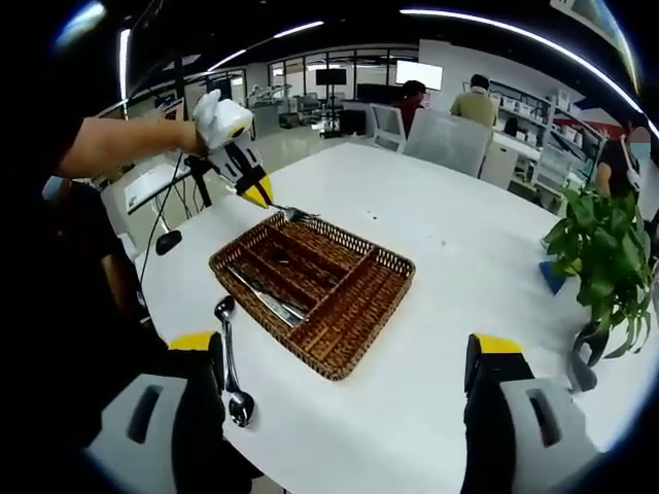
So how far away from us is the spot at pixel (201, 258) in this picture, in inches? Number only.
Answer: 18
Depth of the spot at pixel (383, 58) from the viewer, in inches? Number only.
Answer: 171
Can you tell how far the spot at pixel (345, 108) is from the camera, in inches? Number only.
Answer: 168
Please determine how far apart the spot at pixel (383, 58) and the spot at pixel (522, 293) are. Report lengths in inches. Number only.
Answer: 258
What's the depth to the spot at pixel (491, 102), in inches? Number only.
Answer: 55
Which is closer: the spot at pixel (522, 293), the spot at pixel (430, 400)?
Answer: spot at pixel (430, 400)
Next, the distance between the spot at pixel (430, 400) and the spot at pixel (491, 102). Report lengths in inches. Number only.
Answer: 92
